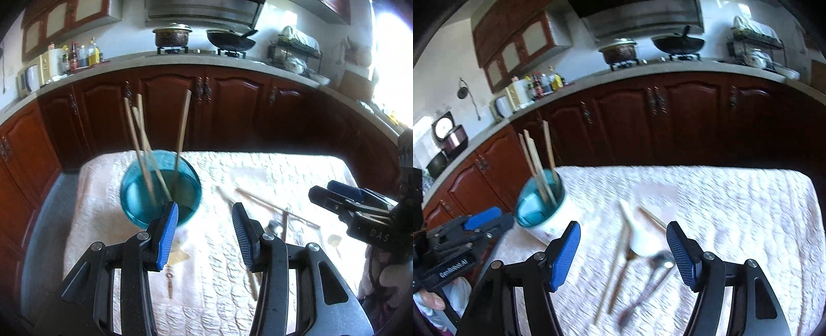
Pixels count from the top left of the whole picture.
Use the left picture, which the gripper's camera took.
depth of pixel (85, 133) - 33.0 inches
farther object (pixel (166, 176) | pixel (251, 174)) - pixel (251, 174)
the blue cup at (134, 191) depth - 9.2 inches
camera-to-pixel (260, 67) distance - 28.0 inches
